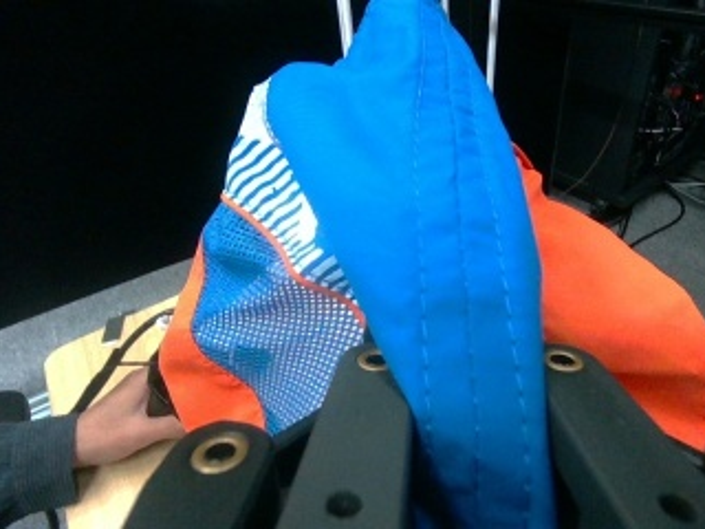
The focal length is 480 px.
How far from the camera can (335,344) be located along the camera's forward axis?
0.118 metres

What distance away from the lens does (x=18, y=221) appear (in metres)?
1.367

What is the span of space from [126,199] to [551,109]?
146.5cm

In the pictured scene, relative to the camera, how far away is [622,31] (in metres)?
1.354

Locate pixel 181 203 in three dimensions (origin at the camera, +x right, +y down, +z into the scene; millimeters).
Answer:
(-537, -193, 1567)

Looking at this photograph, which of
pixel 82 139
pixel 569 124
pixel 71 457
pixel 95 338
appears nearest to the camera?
pixel 71 457

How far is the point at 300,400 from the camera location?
12.7 centimetres

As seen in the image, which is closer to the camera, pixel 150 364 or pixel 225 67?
pixel 150 364

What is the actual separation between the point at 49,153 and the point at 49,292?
1.494 ft

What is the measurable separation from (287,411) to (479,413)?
0.243 ft

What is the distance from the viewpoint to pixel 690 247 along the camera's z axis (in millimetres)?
1530

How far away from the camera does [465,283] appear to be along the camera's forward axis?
7.4 centimetres

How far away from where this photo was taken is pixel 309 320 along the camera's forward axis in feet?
0.393

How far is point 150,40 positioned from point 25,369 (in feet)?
3.296

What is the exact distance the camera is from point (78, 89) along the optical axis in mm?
1253

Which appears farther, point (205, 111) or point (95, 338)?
point (205, 111)

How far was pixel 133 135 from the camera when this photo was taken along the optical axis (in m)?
1.380

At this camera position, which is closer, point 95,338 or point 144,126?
point 95,338

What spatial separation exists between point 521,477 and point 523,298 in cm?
2.6

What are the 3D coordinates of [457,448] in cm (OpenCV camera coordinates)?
(1.5, 2.6, 6.7)

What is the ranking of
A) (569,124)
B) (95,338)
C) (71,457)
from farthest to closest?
1. (569,124)
2. (95,338)
3. (71,457)

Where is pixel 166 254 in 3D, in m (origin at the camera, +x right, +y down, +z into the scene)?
(-0.614, -0.033, 1.645)
